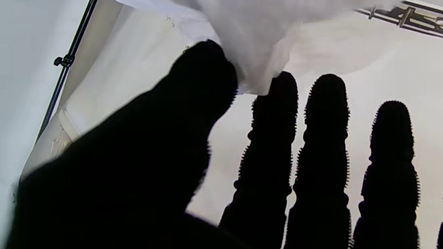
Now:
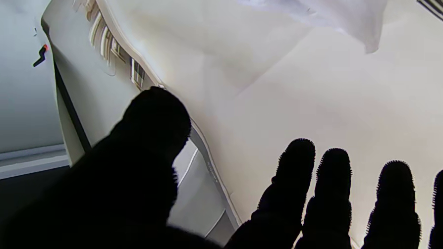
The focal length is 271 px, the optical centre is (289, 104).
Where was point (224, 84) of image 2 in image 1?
[227, 178]
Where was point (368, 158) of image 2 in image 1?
[426, 210]
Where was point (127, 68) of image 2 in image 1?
hidden
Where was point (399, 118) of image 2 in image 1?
[439, 149]
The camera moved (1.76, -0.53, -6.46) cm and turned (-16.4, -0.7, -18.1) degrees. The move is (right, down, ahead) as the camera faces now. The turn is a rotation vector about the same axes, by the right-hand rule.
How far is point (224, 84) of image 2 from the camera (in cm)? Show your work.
Match in image 1: (227, 178)
Lens distortion: small
Without the rotation = (227, 178) rotated by (16.4, 0.7, 18.1) degrees = (225, 78)
Shift in y = 78 - 84 = -6 px, too small to triangulate
Depth ≈ 54.5 cm
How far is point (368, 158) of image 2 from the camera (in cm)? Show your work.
Match in image 1: (426, 210)
Lens distortion: small
Without the rotation = (426, 210) rotated by (16.4, 0.7, 18.1) degrees = (393, 163)
Shift in x = 393 - 368 = 25 px
Pixels from centre = 393 - 289 = 104 px
Depth = (focal length · move right - pixels from centre · move ahead) / shift = (271 · 1.76 - 104 · (-6.46)) / 25 = (476.96 - (-671.84)) / 25 = 1148.8 / 25 = 46.0 cm
